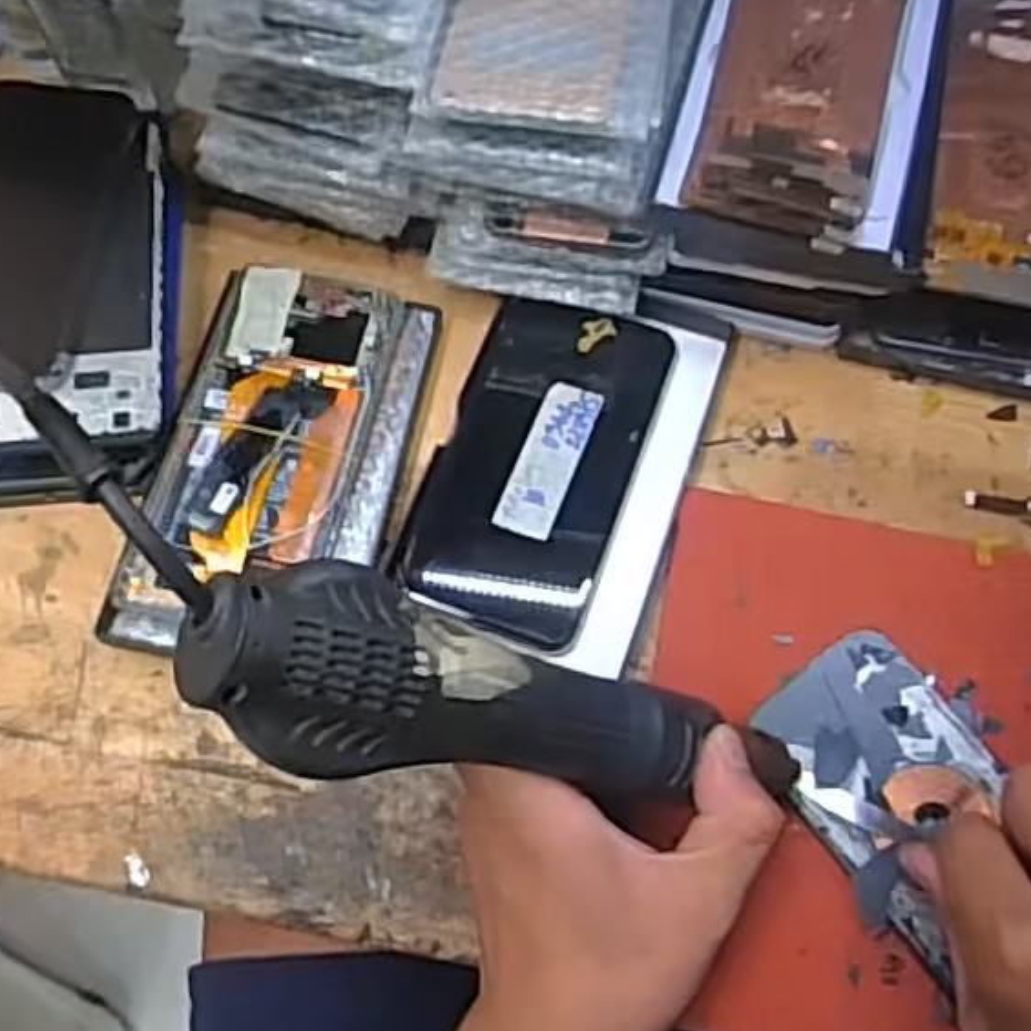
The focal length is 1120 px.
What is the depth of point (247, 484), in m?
0.455
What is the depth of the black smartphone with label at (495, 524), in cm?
46.9
